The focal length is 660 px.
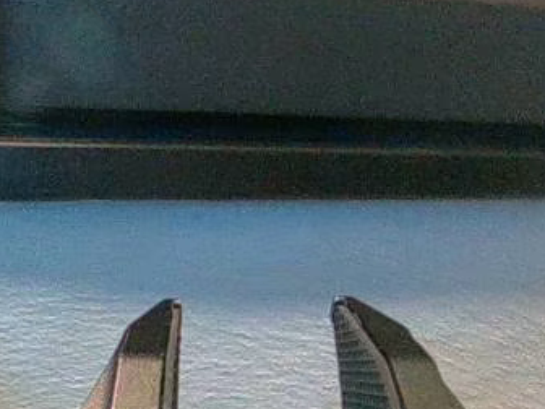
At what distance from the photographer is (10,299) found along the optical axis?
0.24 m

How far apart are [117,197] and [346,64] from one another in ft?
0.39

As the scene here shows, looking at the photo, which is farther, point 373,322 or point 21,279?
point 21,279

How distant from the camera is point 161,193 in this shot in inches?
9.97

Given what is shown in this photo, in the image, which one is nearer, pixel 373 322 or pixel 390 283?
pixel 373 322

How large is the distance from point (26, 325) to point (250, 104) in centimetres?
12.6

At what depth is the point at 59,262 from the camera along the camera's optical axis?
241 mm

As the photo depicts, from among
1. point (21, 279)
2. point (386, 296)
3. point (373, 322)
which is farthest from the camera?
point (386, 296)

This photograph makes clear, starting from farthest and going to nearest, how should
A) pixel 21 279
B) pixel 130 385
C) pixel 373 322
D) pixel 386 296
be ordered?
pixel 386 296 > pixel 21 279 > pixel 373 322 > pixel 130 385

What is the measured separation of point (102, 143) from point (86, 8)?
50mm

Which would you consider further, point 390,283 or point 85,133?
point 390,283

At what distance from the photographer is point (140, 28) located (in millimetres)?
250

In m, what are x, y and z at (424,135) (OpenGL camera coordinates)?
(0.069, 0.031, -0.312)

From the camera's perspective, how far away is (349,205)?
0.962 ft

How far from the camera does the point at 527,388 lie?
0.36 m

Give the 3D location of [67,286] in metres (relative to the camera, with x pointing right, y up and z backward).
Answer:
(-0.078, -0.031, -0.243)

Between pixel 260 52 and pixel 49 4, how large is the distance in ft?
0.28

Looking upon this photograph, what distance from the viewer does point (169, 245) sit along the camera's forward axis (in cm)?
25.9

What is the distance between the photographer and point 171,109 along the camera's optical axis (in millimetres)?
260

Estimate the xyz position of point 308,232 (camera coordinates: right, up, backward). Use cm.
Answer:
(1.5, -1.2, -28.6)

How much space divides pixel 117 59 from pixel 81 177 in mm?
47

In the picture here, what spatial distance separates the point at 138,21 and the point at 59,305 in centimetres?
11.3

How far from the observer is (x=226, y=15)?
0.872 ft
